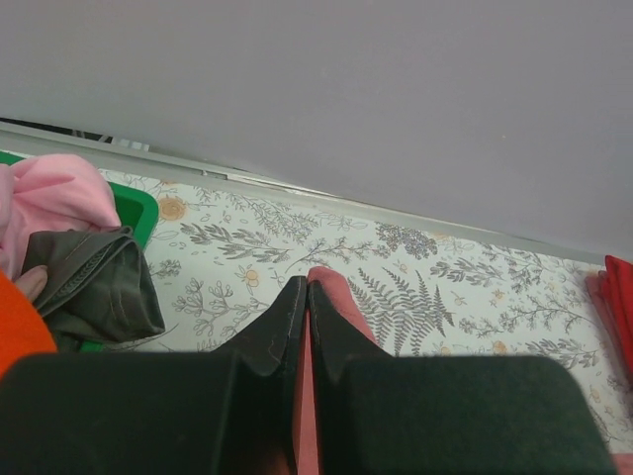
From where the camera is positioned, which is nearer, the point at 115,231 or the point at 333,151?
the point at 115,231

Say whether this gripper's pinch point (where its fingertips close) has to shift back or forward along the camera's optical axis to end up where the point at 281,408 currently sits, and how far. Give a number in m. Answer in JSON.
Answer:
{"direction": "back", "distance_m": 0.102}

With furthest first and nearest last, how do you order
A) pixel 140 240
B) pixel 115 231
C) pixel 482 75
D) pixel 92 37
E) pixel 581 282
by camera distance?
pixel 581 282, pixel 482 75, pixel 92 37, pixel 140 240, pixel 115 231

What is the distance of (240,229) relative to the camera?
1.298 ft

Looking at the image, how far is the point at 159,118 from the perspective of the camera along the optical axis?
395 mm

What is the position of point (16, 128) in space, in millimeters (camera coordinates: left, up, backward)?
(296, 114, -387)

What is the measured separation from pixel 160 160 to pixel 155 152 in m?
0.021

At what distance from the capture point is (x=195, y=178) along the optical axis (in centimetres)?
41.7

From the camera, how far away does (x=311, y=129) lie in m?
0.404

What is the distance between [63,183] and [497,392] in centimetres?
30.6

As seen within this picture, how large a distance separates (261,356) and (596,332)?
0.558 meters

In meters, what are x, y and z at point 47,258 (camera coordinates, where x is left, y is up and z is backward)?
(0.164, -0.011, -0.241)

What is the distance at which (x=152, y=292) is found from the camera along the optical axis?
0.871 feet

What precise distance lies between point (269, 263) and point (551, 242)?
43.1 centimetres

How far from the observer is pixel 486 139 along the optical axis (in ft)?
1.348

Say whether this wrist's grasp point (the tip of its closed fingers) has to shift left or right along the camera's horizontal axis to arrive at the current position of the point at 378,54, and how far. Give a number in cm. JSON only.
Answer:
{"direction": "right", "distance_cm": 6.1}

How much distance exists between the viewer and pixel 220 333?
33.5cm

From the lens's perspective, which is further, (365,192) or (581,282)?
(581,282)

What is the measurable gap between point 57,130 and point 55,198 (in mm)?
190

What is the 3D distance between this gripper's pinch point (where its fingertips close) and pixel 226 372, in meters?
0.117

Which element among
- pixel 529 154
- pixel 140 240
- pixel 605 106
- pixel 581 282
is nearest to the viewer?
pixel 140 240

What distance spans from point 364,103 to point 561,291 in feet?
1.186

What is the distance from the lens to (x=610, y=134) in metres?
0.403

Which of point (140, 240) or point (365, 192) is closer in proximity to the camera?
point (140, 240)

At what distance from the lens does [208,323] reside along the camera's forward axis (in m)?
0.336

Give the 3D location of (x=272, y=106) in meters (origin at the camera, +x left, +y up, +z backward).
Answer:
(0.036, 0.132, -0.380)

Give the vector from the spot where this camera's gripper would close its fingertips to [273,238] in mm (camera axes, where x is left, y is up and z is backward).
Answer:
(35, 20, -252)
